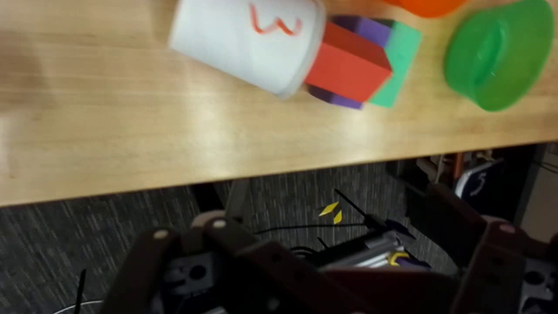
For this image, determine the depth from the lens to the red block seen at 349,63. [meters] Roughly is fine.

Estimated at 0.23 m.

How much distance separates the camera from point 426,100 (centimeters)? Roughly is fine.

It's 37 cm away.

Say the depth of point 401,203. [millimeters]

Roughly 2066 mm from the viewpoint.

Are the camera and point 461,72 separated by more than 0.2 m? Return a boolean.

True

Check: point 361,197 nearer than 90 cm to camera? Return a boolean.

False

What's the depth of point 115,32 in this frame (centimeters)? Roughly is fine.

23 cm.

